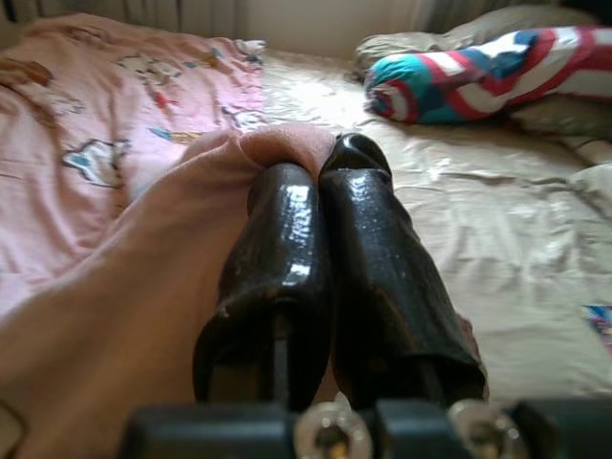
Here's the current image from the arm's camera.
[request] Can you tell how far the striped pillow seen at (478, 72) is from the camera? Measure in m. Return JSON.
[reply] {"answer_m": 1.105}
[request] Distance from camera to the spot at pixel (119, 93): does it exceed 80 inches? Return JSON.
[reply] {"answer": false}
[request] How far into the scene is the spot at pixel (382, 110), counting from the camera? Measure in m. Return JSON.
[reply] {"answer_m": 1.132}
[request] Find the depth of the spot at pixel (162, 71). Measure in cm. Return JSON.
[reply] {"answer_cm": 104.5}
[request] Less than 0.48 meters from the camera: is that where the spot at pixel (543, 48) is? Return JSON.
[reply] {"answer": false}
